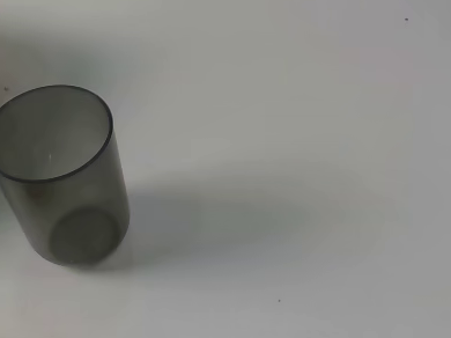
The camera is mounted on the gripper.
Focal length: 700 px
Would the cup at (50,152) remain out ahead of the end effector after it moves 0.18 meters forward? Yes
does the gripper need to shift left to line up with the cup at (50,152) Yes
